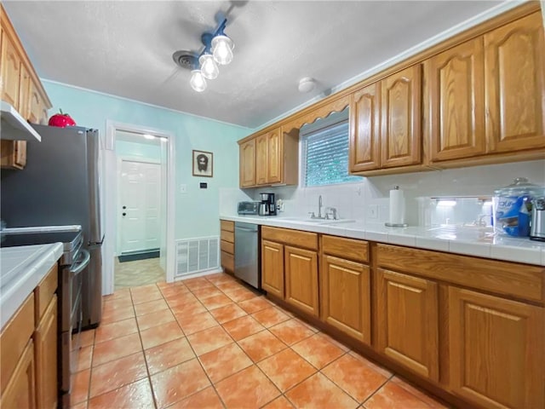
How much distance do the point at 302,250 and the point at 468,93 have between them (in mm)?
1545

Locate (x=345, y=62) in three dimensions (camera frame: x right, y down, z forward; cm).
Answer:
(64, -125, 198)

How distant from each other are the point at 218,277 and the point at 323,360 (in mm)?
2013

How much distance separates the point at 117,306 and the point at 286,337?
1.80m

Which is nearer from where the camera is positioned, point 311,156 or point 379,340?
point 379,340

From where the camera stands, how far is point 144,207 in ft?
15.8

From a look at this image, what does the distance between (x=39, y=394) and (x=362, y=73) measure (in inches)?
113

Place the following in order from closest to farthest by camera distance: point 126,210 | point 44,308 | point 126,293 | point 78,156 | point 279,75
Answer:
1. point 44,308
2. point 78,156
3. point 279,75
4. point 126,293
5. point 126,210

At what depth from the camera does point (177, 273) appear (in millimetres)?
3053

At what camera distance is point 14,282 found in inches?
23.5

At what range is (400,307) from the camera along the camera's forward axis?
4.38ft

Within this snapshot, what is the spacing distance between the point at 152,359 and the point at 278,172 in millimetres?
2166

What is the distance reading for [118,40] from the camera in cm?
172

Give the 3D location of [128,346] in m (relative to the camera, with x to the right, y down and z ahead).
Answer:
(-1.08, 1.06, 1.68)

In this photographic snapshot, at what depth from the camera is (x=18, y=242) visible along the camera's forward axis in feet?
3.74

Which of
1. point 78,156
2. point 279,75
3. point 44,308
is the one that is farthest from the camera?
point 279,75

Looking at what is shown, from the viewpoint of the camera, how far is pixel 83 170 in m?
1.77

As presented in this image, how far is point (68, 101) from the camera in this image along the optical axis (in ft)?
7.91

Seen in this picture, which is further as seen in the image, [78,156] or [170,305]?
[170,305]

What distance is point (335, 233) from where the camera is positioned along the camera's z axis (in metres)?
1.69

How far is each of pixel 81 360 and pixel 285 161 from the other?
2520 millimetres

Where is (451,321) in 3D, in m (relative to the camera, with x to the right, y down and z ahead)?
(0.91, 0.59, 1.14)
